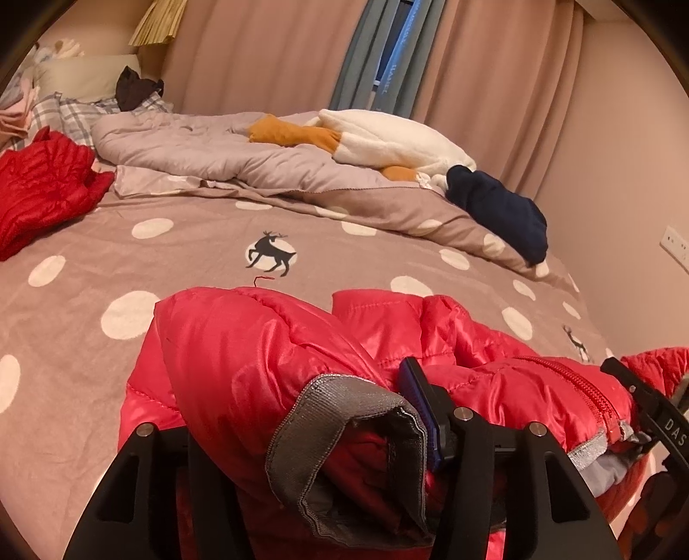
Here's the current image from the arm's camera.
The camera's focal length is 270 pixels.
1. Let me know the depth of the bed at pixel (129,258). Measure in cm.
Roughly 24.7 cm from the viewpoint.
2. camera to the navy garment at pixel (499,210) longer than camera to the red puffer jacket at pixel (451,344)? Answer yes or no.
Yes.
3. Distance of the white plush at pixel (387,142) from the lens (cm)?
58.8 cm or so.
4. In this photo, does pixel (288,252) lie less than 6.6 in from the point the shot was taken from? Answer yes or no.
No.
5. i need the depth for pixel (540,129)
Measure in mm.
Somewhere near 925 mm.
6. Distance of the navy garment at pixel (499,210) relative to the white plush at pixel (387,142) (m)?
Somewhere around 0.322 m.
